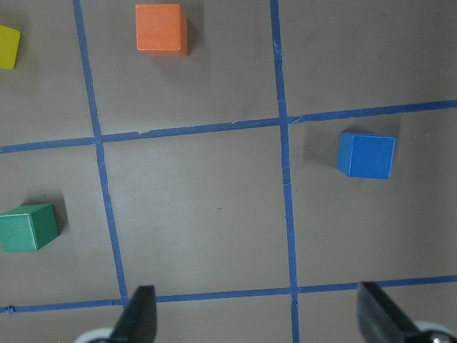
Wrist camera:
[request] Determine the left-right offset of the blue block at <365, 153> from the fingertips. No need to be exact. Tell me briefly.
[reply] Maybe 14 centimeters right.
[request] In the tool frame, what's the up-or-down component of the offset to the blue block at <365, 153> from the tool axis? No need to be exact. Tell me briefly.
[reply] 5 centimeters up in the tool frame.
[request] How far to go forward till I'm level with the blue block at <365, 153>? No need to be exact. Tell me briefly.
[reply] Around 23 centimeters forward.
